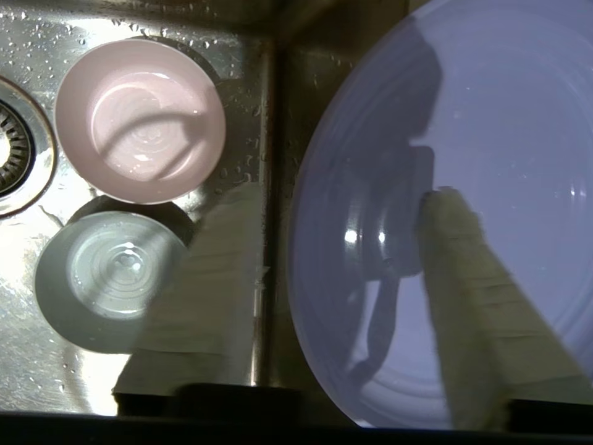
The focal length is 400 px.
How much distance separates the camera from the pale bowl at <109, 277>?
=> Looking through the camera, the pale bowl at <109, 277> is about 35.5cm away.
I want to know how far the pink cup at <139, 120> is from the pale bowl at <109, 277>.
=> A string stretched from the pink cup at <139, 120> to the pale bowl at <109, 277> would measure 14.0cm.
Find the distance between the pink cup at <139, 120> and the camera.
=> The pink cup at <139, 120> sits 33.0cm from the camera.
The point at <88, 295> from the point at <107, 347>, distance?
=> The straight-line distance between the point at <88, 295> and the point at <107, 347> is 4.9cm.
